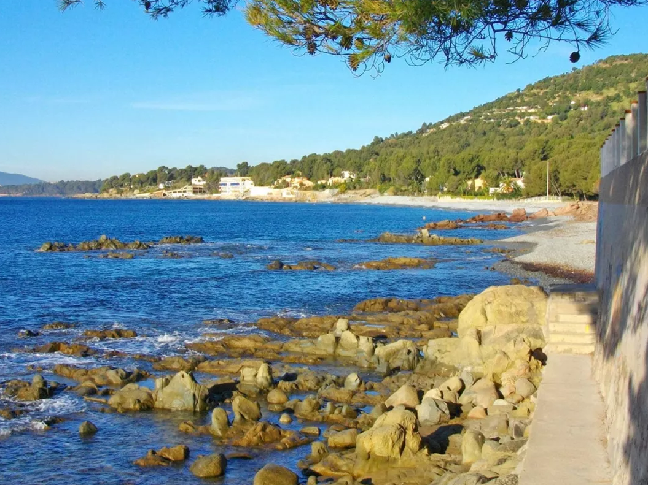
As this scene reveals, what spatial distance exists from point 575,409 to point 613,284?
173 centimetres

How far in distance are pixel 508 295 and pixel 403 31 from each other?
470 inches

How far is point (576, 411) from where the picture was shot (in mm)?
9394

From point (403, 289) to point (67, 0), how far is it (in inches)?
1065

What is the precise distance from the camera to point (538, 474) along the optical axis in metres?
7.57

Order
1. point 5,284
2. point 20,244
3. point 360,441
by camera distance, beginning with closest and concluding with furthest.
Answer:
point 360,441
point 5,284
point 20,244

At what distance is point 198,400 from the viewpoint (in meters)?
16.4

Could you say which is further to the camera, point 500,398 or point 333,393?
point 333,393

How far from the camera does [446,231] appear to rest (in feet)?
240

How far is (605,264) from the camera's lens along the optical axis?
13.4 metres

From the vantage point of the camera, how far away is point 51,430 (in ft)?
50.1

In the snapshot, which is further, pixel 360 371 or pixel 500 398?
pixel 360 371

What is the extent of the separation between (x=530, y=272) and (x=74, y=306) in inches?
835

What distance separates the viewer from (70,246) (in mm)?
62097

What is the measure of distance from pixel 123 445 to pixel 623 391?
987 cm

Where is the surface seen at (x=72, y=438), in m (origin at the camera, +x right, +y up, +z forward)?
(-4.69, -3.66, 14.76)

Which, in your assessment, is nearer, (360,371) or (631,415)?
(631,415)

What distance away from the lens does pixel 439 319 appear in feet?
87.5

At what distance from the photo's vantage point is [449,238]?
62565 millimetres

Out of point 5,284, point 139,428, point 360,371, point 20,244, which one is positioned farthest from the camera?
point 20,244

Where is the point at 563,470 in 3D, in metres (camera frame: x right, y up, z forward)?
(2.29, -2.19, 7.61)

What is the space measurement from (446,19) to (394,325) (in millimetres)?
18371

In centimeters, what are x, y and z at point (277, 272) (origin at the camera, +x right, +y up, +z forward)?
(-252, -165, 4348)
